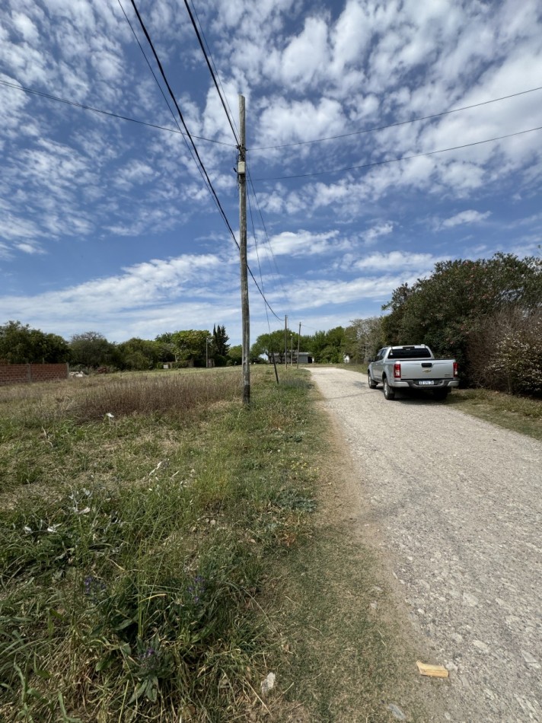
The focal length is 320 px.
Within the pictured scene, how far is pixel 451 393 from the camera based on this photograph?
40.2 feet

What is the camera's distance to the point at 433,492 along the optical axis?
398cm

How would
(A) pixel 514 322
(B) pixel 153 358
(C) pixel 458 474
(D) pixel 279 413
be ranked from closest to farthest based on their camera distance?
1. (C) pixel 458 474
2. (D) pixel 279 413
3. (A) pixel 514 322
4. (B) pixel 153 358

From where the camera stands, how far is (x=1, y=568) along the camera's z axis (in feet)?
8.80

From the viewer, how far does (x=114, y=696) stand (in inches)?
63.2

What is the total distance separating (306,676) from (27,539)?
2750 mm

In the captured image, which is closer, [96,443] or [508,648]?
[508,648]

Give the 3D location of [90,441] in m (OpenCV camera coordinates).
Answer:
(-3.57, 1.59, 6.36)

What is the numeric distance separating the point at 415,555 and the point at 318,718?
5.25 feet

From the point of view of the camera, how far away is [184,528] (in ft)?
10.5

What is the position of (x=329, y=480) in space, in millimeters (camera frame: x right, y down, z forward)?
(835, 1685, 4535)

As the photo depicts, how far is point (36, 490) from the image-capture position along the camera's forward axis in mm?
4113

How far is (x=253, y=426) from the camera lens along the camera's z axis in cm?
759

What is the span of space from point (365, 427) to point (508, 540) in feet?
15.2

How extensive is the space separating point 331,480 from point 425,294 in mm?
14063

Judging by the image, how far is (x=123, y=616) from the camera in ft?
6.29

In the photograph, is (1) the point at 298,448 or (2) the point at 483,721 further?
(1) the point at 298,448

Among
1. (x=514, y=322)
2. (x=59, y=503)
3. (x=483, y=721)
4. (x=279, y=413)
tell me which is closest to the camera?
(x=483, y=721)

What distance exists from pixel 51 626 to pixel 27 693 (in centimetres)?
26

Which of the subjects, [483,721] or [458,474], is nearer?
[483,721]

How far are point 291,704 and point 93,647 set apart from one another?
1.10m

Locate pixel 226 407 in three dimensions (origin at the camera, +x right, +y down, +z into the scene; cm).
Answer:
(-135, 140, 973)

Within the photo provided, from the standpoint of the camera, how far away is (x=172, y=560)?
2.46 metres
